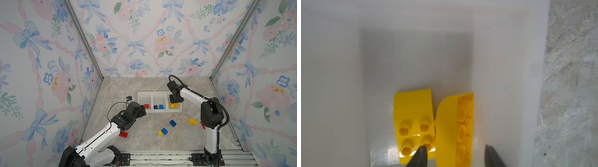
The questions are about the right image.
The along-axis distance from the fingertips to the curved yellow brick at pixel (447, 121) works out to 2.4 centimetres.
